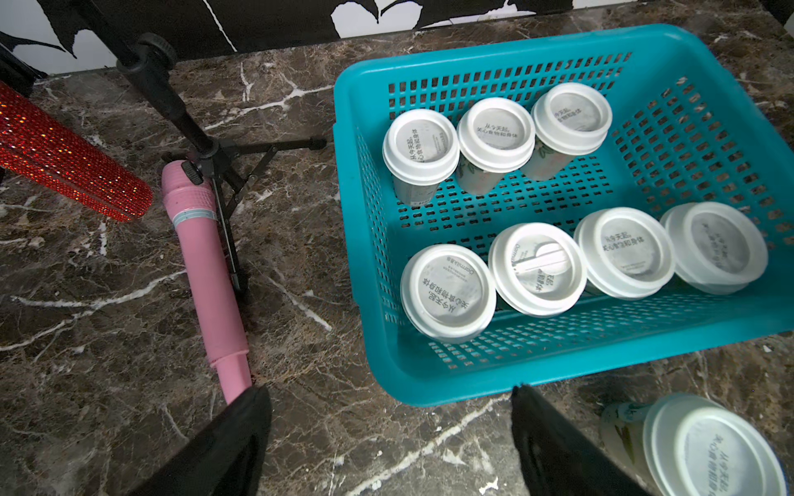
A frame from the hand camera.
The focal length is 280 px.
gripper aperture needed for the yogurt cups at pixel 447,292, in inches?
About 2.7 in.
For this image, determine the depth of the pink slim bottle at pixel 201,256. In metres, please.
About 0.262 m.
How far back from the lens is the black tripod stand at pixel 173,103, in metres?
About 0.203 m.
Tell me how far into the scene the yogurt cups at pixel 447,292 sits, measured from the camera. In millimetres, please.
About 206 mm.
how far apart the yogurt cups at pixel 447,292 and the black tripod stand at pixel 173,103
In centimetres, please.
About 23.9 cm.
